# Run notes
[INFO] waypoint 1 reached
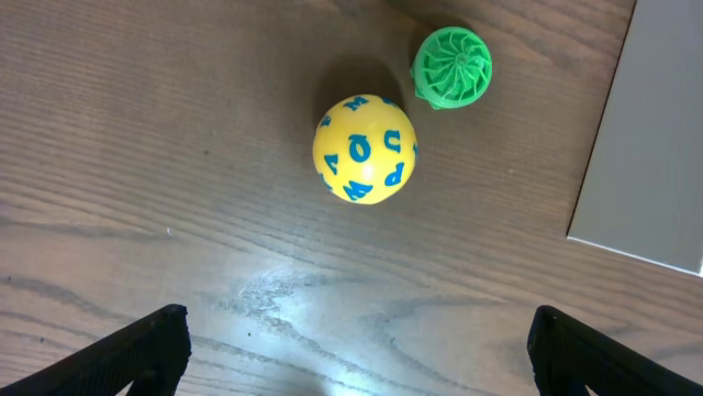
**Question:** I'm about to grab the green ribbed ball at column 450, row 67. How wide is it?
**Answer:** 5 cm.

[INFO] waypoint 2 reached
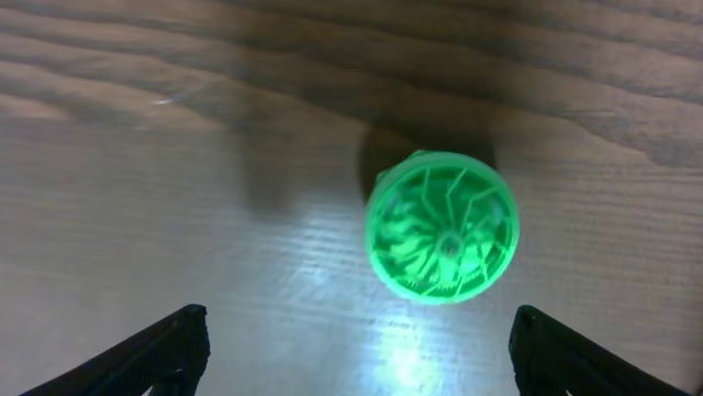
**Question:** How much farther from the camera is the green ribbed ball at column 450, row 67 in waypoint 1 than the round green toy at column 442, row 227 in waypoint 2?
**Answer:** 12 cm.

